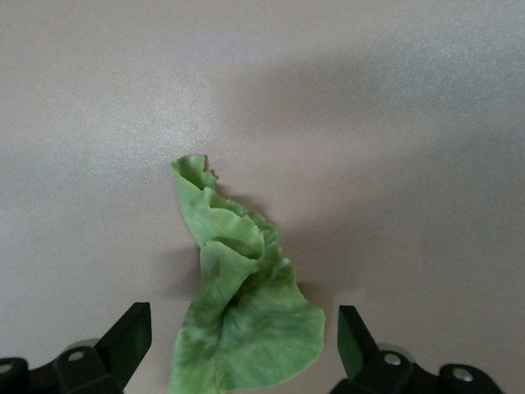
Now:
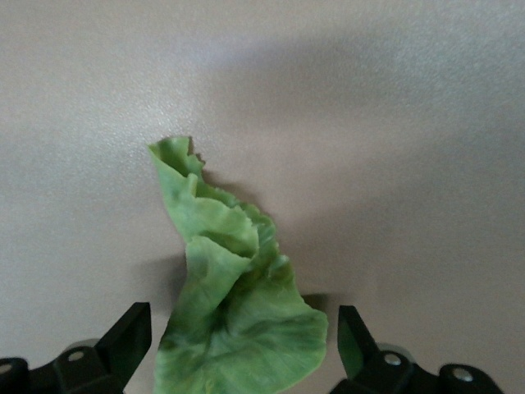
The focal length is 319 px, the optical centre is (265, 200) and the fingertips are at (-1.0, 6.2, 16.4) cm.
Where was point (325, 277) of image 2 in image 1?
[323, 277]
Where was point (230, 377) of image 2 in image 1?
[237, 369]
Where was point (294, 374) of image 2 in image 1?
[294, 366]
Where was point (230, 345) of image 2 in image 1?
[238, 337]
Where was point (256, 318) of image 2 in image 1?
[262, 312]
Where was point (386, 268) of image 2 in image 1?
[379, 268]
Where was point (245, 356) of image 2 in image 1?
[251, 349]
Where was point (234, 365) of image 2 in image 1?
[241, 357]
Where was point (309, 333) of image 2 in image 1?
[308, 328]
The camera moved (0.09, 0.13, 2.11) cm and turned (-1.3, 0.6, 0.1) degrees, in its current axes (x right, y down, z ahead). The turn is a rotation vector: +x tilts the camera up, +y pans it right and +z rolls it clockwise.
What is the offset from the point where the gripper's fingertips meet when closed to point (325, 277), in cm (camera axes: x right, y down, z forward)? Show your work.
Match in image 1: (323, 277)
Lens distortion: small
With the camera's turn undone = (323, 277) rotated by (1.3, -0.6, -0.1) degrees = (319, 269)
Disparity in y = 269 - 277 = -8 px, too small to triangulate
Estimated depth ≈ 15.3 cm
Right of the camera = (x - centre x) × depth / focal length = (325 - 265) × 15.3 / 319 = 2.9 cm
Down from the camera = (y - centre y) × depth / focal length = (277 - 200) × 15.3 / 319 = 3.7 cm
From the fingertips = (right, down, depth) - fingertips = (2.9, 3.7, 15.3) - (-1.0, 6.2, 16.4) = (3.9, -2.5, -1.1) cm
Would the fingertips close on that exact spot? no
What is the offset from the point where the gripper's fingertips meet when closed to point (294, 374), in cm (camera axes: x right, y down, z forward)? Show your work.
Match in image 1: (294, 366)
Lens distortion: small
With the camera's turn undone = (294, 366) rotated by (1.3, -0.6, -0.1) degrees = (291, 357)
Disparity in y = 357 - 374 = -17 px
Pixels from centre = 357 - 200 = 157 px
Depth = (focal length × move down - pixels from centre × move ahead) / disparity = (319 × 0.13 - 157 × 2.11) / (-17) = (41.47 - 331.27) / (-17) = -289.8 / (-17) = 17.0 cm
Right of the camera = (x - centre x) × depth / focal length = (294 - 265) × 17.0 / 319 = 1.5 cm
Down from the camera = (y - centre y) × depth / focal length = (374 - 200) × 17.0 / 319 = 9.3 cm
From the fingertips = (right, down, depth) - fingertips = (1.5, 9.3, 17.0) - (-1.0, 6.2, 16.4) = (2.5, 3.1, 0.6) cm
Would the fingertips close on that exact spot? no
